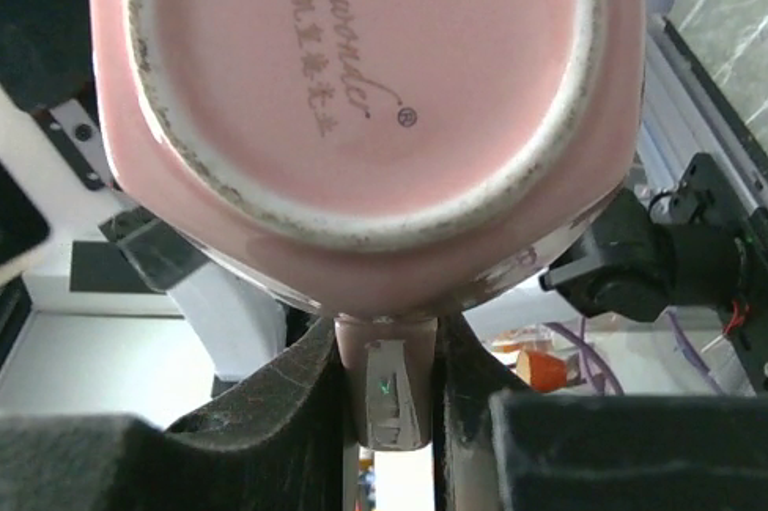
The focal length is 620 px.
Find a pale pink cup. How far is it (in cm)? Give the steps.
Pixel: (369, 60)
Endpoints: (109, 152), (631, 152)
Apparent size = 631 - 109 = 522 px
Actual size ≈ 7.3 cm
Distance = focal length * actual size / apparent size = 620 * 7.3 / 522 = 8.7 cm
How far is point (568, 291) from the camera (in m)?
0.423
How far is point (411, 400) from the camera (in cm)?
10.9
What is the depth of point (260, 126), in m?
0.084
